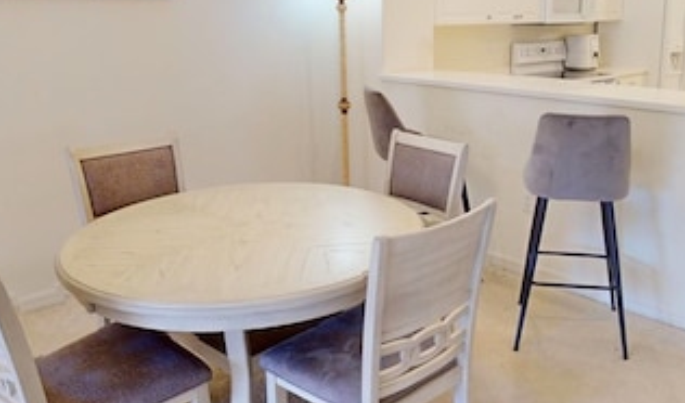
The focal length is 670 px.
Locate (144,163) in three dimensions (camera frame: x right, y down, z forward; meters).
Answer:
(-0.76, -0.16, 2.84)

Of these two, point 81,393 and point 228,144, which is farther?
point 228,144

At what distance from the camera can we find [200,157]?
12.6ft

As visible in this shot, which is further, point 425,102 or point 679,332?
point 425,102

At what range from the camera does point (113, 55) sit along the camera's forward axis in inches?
136

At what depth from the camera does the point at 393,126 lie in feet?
11.2

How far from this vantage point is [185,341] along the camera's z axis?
2301 mm

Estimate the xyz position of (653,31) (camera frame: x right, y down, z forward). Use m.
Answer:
(2.72, -1.49, 5.43)

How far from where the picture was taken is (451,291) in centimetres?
181

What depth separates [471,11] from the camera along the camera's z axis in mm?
4342

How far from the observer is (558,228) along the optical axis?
329 cm

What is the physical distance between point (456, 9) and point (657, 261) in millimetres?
2156

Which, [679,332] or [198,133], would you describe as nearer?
[679,332]

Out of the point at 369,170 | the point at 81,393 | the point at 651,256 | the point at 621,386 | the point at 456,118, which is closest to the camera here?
the point at 81,393

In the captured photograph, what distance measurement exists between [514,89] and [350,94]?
1276mm

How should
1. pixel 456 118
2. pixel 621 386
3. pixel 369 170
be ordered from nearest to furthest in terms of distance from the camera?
pixel 621 386
pixel 456 118
pixel 369 170

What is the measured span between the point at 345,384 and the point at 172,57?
2.31 m

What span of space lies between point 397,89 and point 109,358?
7.78 feet

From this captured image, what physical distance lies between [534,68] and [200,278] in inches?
162

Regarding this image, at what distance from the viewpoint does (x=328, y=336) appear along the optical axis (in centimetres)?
208

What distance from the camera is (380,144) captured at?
3.50 meters

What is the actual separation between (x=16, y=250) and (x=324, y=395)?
82.8 inches

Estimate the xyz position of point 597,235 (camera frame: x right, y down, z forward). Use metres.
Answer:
(1.24, 0.17, 3.12)
